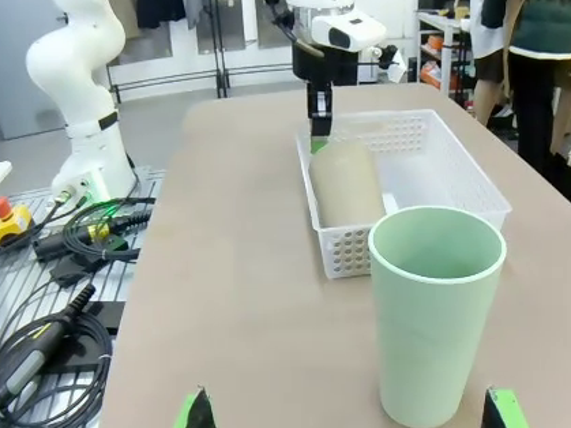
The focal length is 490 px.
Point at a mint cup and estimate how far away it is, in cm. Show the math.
Position in the image: (434, 314)
Endpoints: (376, 317), (487, 317)
Size in the image = 487 − 376 = 111 px
Actual size ≈ 7.2 cm
Distance from the camera = focal length × actual size / size in the image = 490 × 7.2 / 111 = 31.8 cm
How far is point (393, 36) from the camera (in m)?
3.938
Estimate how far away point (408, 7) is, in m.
3.818
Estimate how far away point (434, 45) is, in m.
3.057
